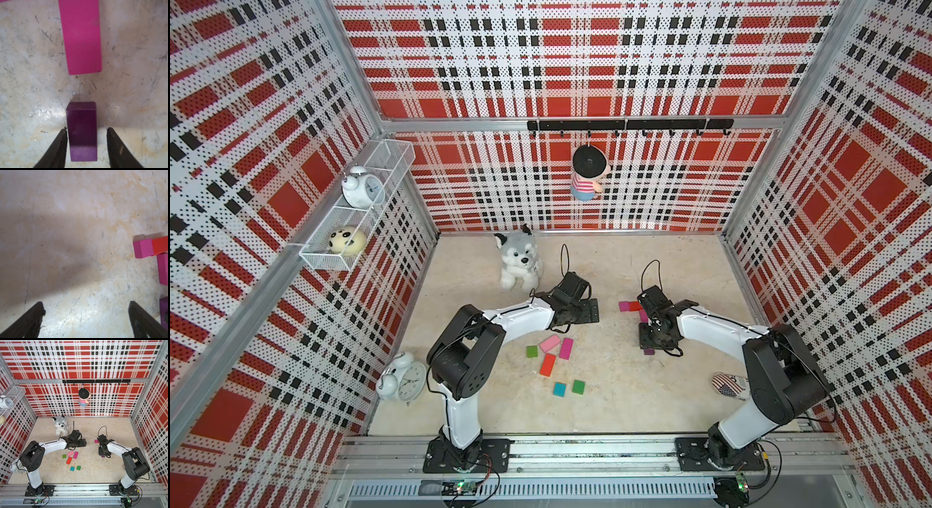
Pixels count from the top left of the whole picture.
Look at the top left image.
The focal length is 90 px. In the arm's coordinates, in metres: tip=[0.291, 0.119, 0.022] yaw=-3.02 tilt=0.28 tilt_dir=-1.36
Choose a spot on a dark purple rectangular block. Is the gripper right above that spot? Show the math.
Dark purple rectangular block: at (81, 123)
Where the gripper would land: (85, 136)
Error right in the picture ≈ -0.004 m
Error up in the picture ≈ 0.016 m
Picture right, in the arm's axes = (cos(yaw), sin(yaw)) = (cos(-3.02), sin(-3.02)) = (-0.993, -0.121)
Picture up, in the arm's axes = (-sin(yaw), cos(yaw)) = (0.121, -0.993)
Move = error right * picture right + error up * picture up = -0.004 * (-0.993, -0.121) + 0.016 * (0.121, -0.993) = (0.006, -0.015) m
Target = tip + move = (0.291, 0.119) + (0.006, -0.015) = (0.297, 0.104) m
Distance to move = sqrt(0.006^2 + (-0.015)^2) = 0.016 m
Lined up (within 0.02 m)? 0.016 < 0.02, so yes
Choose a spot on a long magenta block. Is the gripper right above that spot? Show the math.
Long magenta block: at (81, 36)
Where the gripper would land: (85, 136)
Error right in the picture ≈ -0.004 m
Error up in the picture ≈ 0.087 m
Picture right, in the arm's axes = (cos(yaw), sin(yaw)) = (cos(-3.02), sin(-3.02)) = (-0.993, -0.121)
Picture up, in the arm's axes = (-sin(yaw), cos(yaw)) = (0.121, -0.993)
Move = error right * picture right + error up * picture up = -0.004 * (-0.993, -0.121) + 0.087 * (0.121, -0.993) = (0.014, -0.086) m
Target = tip + move = (0.291, 0.119) + (0.014, -0.086) = (0.305, 0.033) m
Distance to move = sqrt(0.014^2 + (-0.086)^2) = 0.087 m
Lined up (within 0.02 m)? 0.087 >= 0.02, so no
